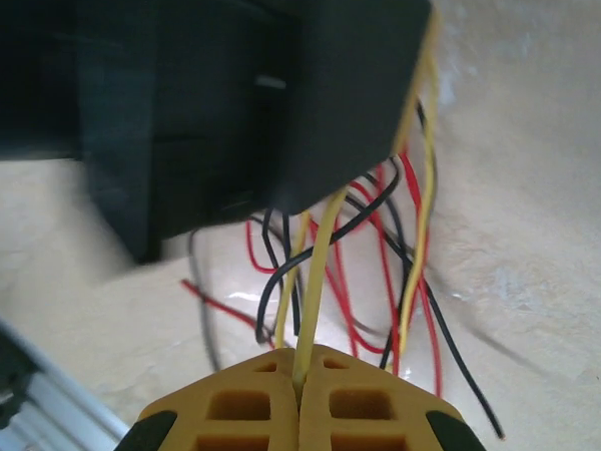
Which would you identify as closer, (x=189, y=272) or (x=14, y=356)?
(x=189, y=272)

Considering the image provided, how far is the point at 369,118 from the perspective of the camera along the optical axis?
86 millimetres

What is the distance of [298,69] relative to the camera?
0.224ft

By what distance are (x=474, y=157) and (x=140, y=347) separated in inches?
10.05

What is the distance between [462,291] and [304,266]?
0.296 feet

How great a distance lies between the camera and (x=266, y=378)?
0.076m

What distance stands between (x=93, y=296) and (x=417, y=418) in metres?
0.295

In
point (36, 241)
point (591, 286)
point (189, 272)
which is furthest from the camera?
point (36, 241)

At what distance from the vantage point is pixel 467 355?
214mm

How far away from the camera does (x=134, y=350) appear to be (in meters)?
0.288

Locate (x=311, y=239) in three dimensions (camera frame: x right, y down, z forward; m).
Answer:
(0.006, 0.008, 0.236)

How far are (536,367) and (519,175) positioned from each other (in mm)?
99

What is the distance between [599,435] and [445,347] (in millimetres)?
81

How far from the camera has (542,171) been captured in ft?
0.649

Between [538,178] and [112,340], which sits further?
[112,340]

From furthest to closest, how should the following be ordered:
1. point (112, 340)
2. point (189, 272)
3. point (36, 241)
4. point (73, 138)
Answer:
1. point (36, 241)
2. point (112, 340)
3. point (189, 272)
4. point (73, 138)

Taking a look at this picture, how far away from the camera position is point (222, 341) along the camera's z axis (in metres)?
0.263

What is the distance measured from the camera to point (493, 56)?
202mm

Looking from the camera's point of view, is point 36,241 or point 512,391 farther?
point 36,241

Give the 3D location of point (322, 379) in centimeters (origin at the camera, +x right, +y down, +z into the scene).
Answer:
(0.4, 2.9, 7.5)

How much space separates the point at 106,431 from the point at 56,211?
17.4 centimetres

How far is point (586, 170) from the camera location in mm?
192

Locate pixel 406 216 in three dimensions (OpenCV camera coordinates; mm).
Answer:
(59, -5, 221)
